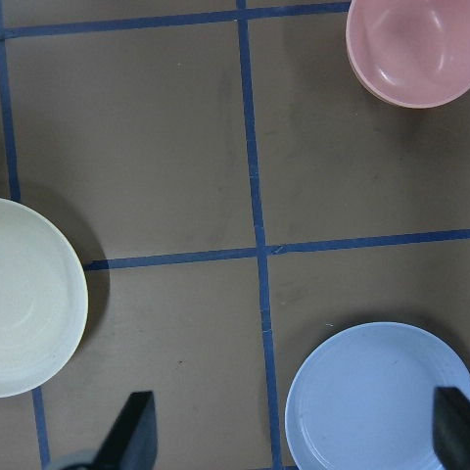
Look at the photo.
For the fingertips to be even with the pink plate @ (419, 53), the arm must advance 32.0 centimeters.
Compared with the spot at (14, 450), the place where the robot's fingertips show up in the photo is higher.
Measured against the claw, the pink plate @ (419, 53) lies right.
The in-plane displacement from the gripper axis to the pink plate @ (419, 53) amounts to 14.9 centimeters right and 20.5 centimeters up.
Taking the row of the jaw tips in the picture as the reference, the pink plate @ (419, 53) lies above it.
